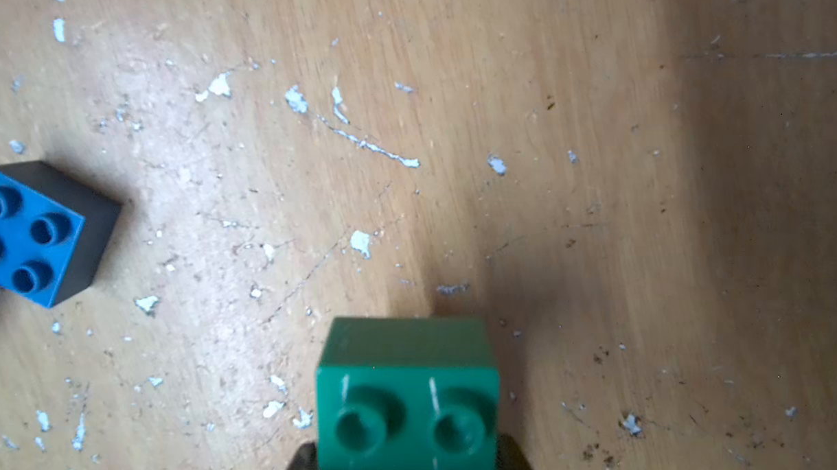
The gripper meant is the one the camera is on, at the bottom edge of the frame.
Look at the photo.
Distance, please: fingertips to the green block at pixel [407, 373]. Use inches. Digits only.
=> 1.1
